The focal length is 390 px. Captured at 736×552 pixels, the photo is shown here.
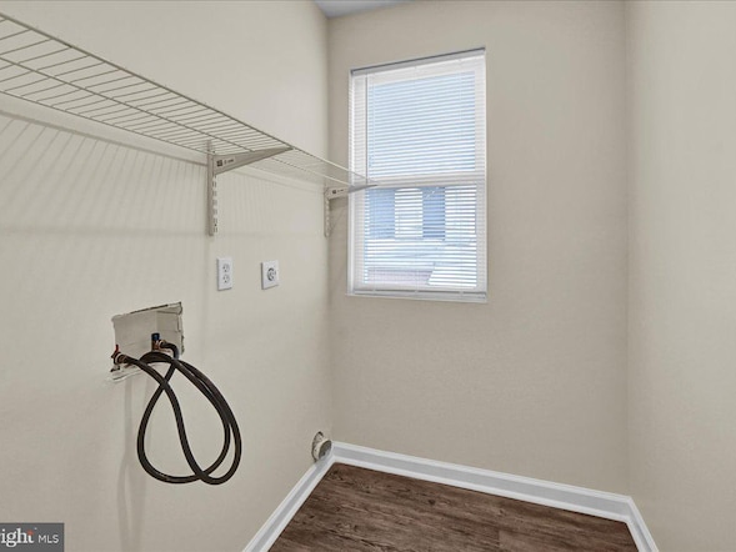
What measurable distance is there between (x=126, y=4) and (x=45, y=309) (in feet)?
2.59

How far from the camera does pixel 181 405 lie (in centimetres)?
122

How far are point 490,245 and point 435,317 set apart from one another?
462 mm

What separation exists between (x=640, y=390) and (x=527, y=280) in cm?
64

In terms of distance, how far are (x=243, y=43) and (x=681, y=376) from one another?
6.26 ft

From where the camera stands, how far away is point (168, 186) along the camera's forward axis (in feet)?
3.79

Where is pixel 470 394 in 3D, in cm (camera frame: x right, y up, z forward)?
(53, -60, 197)

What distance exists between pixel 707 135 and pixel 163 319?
163 cm

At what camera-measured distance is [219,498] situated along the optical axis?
1375 millimetres

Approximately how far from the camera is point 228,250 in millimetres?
1400

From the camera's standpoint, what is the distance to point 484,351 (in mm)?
1939

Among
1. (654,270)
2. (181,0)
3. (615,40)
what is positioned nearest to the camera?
(181,0)

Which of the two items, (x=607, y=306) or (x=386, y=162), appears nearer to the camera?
(x=607, y=306)

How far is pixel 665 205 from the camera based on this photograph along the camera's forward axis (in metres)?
1.34

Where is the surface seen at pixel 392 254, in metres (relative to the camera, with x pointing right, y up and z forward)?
(0.14, 0.12, 2.09)

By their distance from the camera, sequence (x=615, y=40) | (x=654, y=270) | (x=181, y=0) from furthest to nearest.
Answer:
1. (x=615, y=40)
2. (x=654, y=270)
3. (x=181, y=0)

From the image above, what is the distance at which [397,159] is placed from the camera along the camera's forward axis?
205 cm

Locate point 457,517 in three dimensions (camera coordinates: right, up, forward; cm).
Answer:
(41, -110, 176)

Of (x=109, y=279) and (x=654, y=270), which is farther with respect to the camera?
(x=654, y=270)

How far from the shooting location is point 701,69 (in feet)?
3.57

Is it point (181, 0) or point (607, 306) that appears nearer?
point (181, 0)

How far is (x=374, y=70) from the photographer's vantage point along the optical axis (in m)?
2.09

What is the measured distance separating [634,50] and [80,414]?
2284 mm
